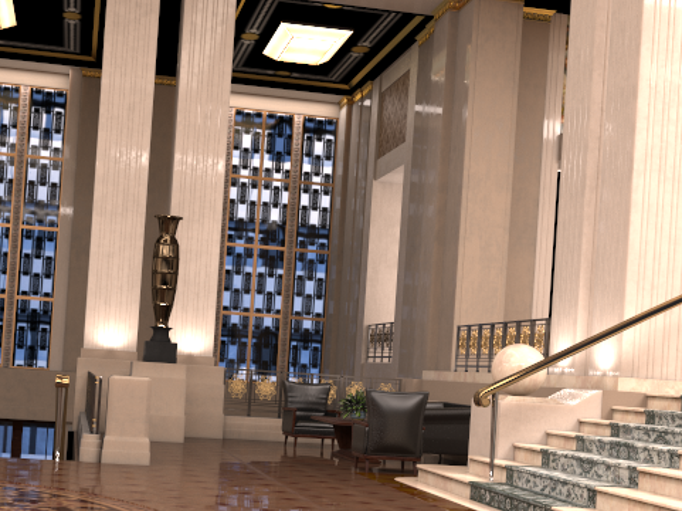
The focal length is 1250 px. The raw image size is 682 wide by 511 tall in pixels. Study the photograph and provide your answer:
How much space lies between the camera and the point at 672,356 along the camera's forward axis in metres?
11.3

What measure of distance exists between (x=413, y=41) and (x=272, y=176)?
5402 mm

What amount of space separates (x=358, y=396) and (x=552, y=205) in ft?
17.6

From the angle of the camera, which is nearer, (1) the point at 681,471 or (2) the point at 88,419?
(1) the point at 681,471

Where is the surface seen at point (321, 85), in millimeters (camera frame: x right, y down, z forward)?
(-387, -3220, 24237)

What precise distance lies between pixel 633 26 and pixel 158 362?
23.3 ft

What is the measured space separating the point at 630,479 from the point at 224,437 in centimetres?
885

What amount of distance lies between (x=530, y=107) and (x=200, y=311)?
18.3 feet

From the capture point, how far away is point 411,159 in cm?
1990

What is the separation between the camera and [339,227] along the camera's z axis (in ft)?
79.7

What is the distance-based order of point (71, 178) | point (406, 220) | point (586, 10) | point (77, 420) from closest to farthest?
point (586, 10) < point (77, 420) < point (406, 220) < point (71, 178)

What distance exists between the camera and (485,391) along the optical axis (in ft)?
33.6

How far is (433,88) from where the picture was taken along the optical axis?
60.5 feet

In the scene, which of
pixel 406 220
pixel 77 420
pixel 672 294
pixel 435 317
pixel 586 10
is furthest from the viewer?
pixel 406 220

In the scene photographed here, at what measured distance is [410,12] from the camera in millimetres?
18764

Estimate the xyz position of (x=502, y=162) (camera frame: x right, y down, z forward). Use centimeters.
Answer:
(220, -125, 1724)

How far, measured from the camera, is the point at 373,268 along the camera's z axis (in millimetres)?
22397

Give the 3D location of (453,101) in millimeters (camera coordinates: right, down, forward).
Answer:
(1576, -2155, 17911)

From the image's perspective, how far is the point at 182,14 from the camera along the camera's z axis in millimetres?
17541

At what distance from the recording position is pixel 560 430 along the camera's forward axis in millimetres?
11042

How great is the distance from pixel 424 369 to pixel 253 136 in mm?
8696

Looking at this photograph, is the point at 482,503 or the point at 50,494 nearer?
the point at 50,494

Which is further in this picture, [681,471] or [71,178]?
[71,178]
